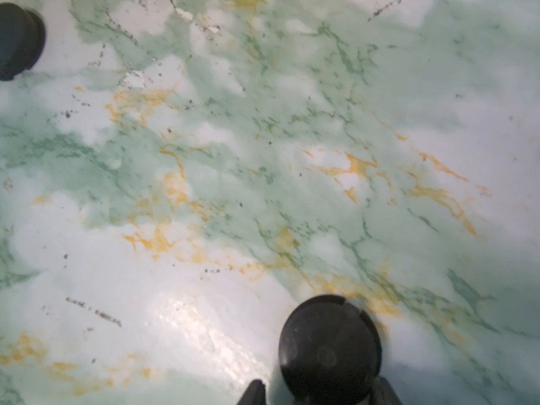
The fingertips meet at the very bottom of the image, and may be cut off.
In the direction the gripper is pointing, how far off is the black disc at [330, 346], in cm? 0.7
